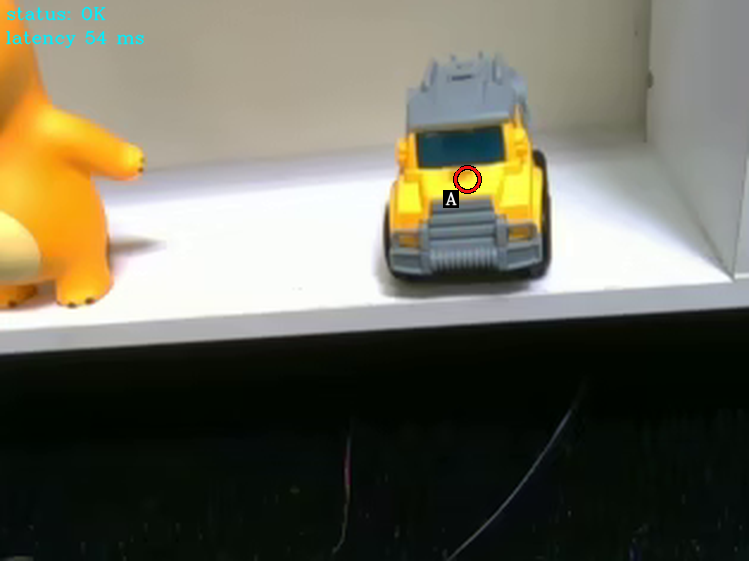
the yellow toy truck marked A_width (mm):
54
